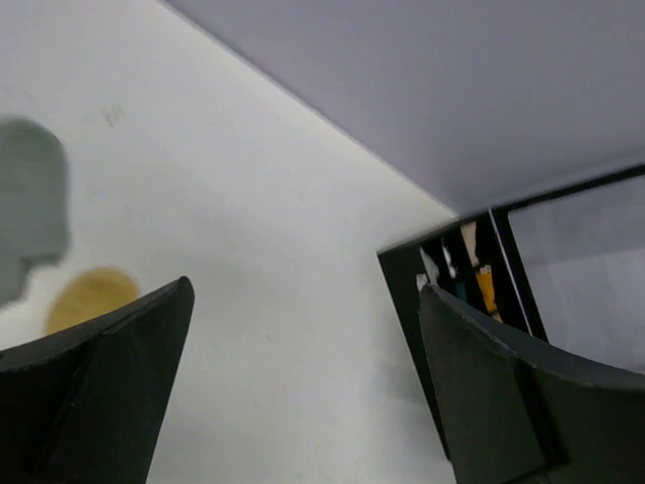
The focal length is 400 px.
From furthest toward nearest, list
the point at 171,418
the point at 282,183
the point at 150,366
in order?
the point at 282,183 > the point at 171,418 > the point at 150,366

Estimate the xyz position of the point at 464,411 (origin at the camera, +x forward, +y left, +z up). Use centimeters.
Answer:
(10.4, -3.8, -4.4)

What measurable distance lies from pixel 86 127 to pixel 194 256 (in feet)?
0.547

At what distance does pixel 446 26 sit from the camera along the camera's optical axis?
0.435 m

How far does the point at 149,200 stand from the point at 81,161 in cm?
7.1

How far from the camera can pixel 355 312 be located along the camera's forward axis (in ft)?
1.852

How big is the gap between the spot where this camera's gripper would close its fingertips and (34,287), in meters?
0.308

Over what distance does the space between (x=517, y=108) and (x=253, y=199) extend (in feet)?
1.210

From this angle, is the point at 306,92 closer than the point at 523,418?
No

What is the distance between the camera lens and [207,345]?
42.3 centimetres

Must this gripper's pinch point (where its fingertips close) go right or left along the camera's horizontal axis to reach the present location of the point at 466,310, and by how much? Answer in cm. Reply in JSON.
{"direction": "right", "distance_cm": 4.8}

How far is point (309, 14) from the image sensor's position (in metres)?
0.455

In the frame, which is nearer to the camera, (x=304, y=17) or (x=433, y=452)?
(x=304, y=17)

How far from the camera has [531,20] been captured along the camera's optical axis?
411 millimetres

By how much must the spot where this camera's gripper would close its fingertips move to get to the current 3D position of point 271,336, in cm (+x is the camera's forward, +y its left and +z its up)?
(32.4, 5.3, -9.2)

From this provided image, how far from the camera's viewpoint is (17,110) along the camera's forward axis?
356 millimetres

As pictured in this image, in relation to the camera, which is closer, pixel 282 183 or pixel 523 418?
pixel 523 418

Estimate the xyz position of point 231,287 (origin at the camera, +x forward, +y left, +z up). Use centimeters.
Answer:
(45.4, 10.3, -5.0)

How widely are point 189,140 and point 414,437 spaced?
51.9 cm

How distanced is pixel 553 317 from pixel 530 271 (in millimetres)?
102

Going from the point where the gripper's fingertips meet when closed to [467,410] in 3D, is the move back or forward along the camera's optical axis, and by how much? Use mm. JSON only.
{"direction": "back", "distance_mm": 47}

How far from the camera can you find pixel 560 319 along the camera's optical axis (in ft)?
2.589

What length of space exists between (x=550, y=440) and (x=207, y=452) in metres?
0.410

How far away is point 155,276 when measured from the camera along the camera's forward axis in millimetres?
404

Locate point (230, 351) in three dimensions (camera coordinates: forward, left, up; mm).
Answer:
(438, 101, -119)

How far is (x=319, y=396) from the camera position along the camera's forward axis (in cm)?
49.9

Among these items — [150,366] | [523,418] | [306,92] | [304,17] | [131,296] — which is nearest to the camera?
[523,418]
